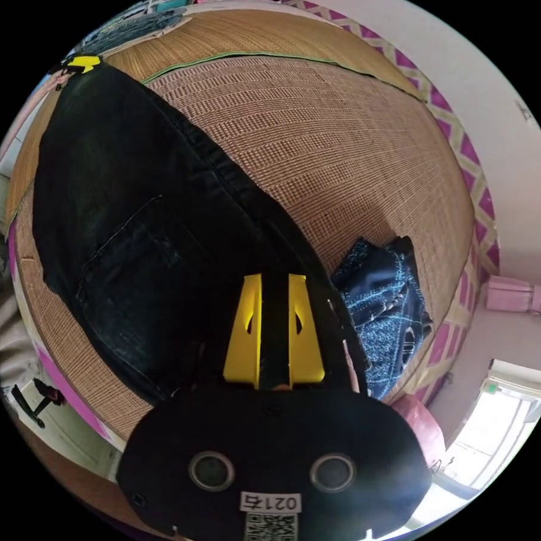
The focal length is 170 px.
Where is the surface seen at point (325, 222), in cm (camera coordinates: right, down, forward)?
(10.7, -9.5, 31.7)

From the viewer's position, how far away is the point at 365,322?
0.265 metres

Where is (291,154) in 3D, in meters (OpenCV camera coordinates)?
(0.040, -0.233, 0.296)

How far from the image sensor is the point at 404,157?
412mm

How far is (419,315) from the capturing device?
355mm

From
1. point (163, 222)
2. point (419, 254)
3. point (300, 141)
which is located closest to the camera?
point (163, 222)

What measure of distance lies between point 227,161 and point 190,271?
7.21 inches

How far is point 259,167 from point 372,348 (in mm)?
405

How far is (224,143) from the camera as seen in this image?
258 mm

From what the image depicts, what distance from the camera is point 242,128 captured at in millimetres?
267

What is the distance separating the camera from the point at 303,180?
303mm

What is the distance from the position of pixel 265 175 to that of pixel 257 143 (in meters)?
0.074

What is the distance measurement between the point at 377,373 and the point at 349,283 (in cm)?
21.5

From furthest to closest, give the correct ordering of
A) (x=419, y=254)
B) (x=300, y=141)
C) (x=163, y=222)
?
(x=419, y=254)
(x=300, y=141)
(x=163, y=222)

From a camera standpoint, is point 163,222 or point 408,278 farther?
point 408,278

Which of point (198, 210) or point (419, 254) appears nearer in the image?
point (198, 210)

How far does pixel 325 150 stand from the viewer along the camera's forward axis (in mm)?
317

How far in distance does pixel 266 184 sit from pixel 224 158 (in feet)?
0.280

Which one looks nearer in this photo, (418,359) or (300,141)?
(300,141)

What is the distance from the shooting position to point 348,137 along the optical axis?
0.337m

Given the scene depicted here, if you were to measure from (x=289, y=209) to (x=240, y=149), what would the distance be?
0.147 meters

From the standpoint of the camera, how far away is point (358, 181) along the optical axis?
0.343 m

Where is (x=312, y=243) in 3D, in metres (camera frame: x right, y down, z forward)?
(0.077, -0.051, 0.308)
